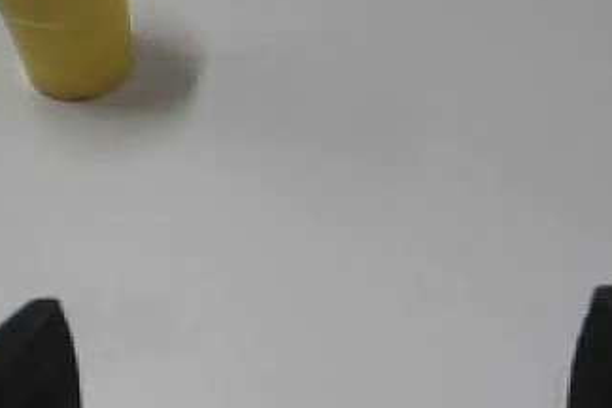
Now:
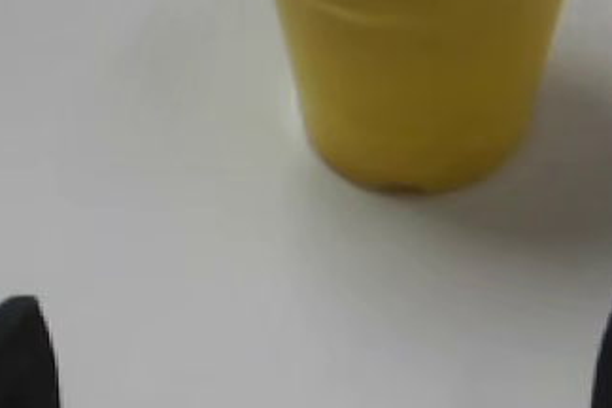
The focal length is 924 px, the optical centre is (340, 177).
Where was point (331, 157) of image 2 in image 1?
[44, 89]
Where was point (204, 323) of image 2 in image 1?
[5, 166]
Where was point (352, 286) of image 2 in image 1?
[66, 139]
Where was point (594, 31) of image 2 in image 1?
[158, 18]
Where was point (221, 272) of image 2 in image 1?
[7, 146]
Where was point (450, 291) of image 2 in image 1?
[108, 133]
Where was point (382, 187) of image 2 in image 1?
[72, 100]
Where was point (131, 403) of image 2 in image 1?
out of view
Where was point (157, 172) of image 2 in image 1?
out of view
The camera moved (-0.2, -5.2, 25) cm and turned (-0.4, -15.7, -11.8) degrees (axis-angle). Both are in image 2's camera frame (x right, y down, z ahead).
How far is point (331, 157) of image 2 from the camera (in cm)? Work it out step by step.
Same point in image 1: (44, 89)
Lens distortion: small
Without the rotation = (44, 89) rotated by (0.4, 15.7, 11.8) degrees = (328, 56)
Shift in y = 56 - 157 = -101 px
Pixels from centre = 56 - 177 = -121 px
Depth = (focal length · move down - pixels from centre · move ahead) / shift = (924 · (-5.2) - (-121) · 25) / (-101) = (-4804.8 - (-3025)) / (-101) = -1779.8 / (-101) = 17.6 cm
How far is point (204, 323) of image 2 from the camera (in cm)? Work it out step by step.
Same point in image 1: (5, 166)
Lens distortion: small
Without the rotation = (5, 166) rotated by (0.4, 15.7, 11.8) degrees = (279, 121)
Shift in y = 121 - 323 = -202 px
Pixels from centre = 121 - 177 = -56 px
Depth = (focal length · move down - pixels from centre · move ahead) / shift = (924 · (-5.2) - (-56) · 25) / (-202) = (-4804.8 - (-1400)) / (-202) = -3404.8 / (-202) = 16.9 cm
